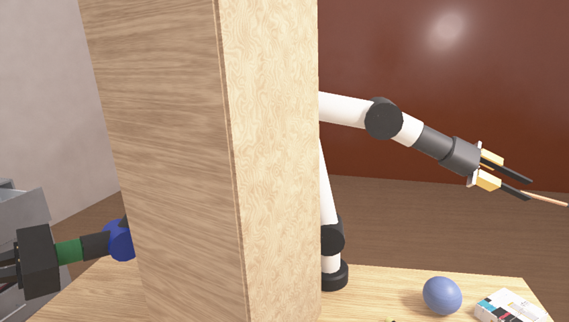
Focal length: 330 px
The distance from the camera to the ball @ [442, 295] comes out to 57.6 cm.
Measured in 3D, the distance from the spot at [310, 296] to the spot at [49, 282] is 43.4 cm.
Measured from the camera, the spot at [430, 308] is 59.7 cm away.
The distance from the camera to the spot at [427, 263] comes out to 193.5 cm.
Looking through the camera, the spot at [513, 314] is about 56.1 cm away.
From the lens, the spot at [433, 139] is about 57.8 cm away.
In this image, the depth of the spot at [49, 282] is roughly 54.0 cm.
